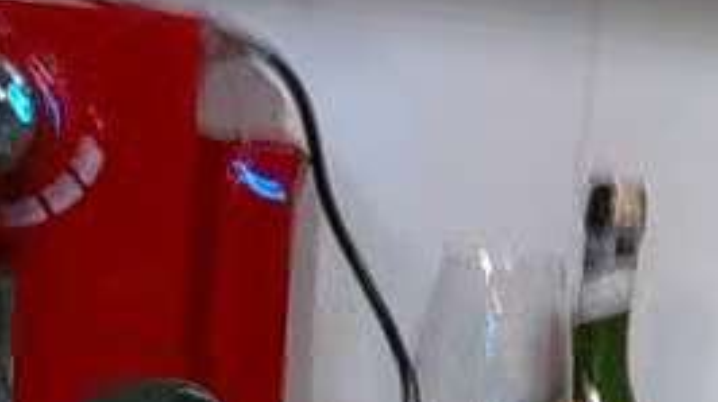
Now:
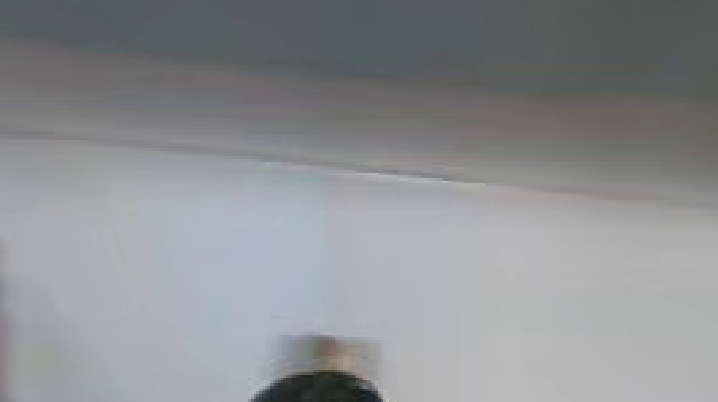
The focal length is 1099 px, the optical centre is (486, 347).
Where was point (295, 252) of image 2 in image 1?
[560, 105]
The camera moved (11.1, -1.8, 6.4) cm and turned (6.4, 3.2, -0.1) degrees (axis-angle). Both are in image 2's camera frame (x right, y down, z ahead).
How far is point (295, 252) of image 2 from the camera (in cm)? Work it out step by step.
In image 1: (560, 105)
Lens distortion: small
Corrected for the turn = (560, 105) rotated by (-6.4, -3.2, 0.1) degrees = (498, 232)
Disparity in x = 498 − 295 = 203 px
Pixels from centre = 498 − 486 = 12 px
Depth = (focal length × move right − pixels from centre × move ahead) / disparity = (1099 × 11.1 − 12 × 6.4) / 203 = (12198.9 − 76.8) / 203 = 12122.1 / 203 = 59.7 cm
